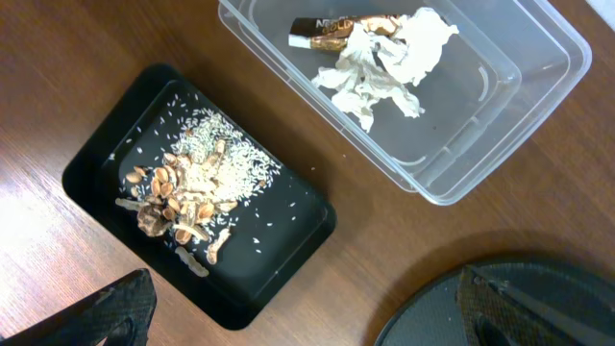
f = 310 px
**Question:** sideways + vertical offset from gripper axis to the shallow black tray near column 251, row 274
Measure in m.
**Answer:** 0.071m left and 0.205m down.

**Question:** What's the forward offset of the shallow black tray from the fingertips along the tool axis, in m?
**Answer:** 0.218m.

